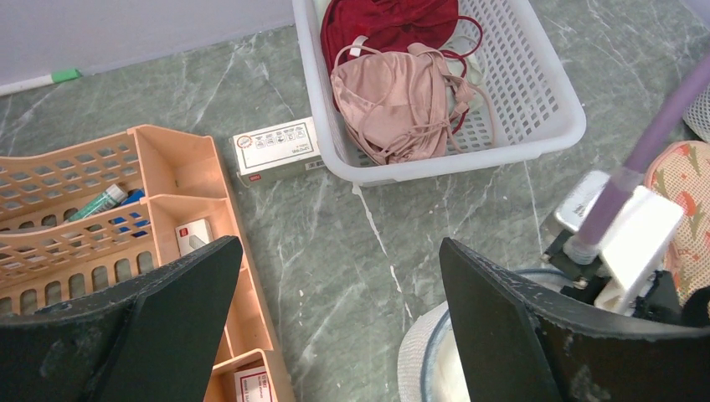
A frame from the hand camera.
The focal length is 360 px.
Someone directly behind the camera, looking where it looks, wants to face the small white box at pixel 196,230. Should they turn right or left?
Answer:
Left
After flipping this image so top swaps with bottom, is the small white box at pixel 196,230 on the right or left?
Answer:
Left
